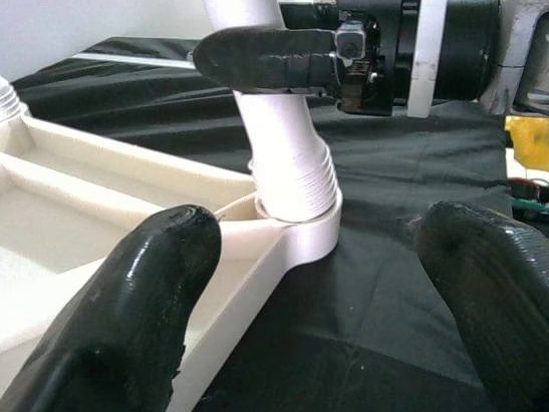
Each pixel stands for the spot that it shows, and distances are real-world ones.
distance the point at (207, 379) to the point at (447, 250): 171 mm
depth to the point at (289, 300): 262 mm
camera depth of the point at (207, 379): 217 mm
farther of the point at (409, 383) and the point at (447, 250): The point at (409, 383)
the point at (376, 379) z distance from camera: 216 mm
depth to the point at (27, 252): 297 mm
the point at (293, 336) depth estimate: 241 mm
